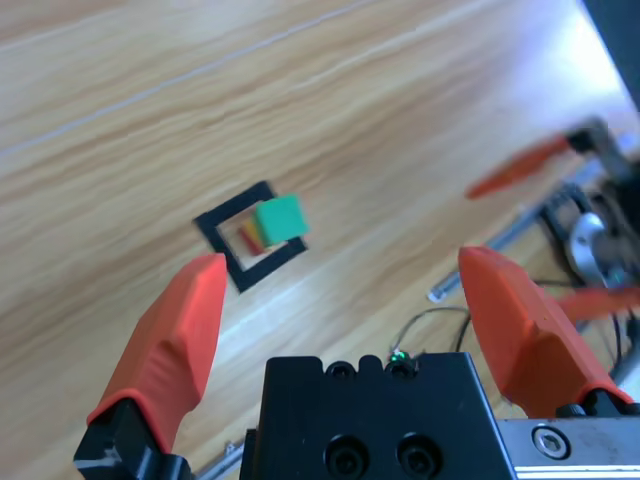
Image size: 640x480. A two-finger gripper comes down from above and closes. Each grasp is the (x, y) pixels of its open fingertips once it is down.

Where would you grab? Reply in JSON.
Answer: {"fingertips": [[247, 234], [304, 213]]}

